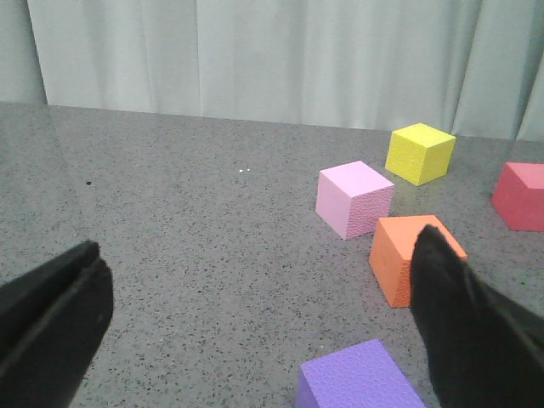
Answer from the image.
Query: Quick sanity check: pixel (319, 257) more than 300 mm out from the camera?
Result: yes
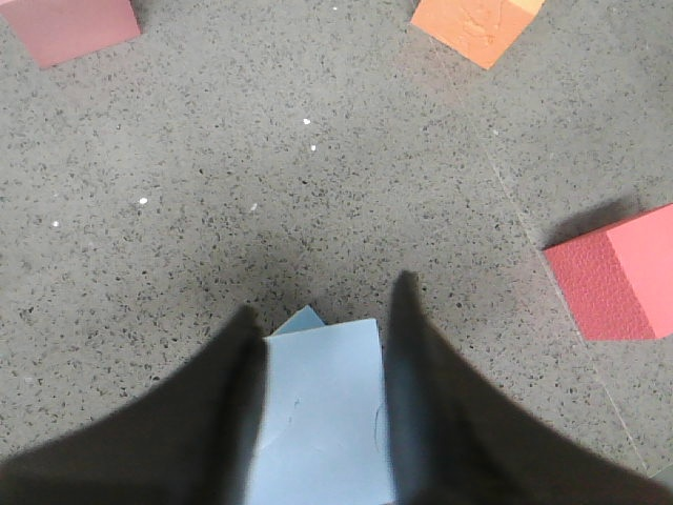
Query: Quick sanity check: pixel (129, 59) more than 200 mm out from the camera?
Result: yes
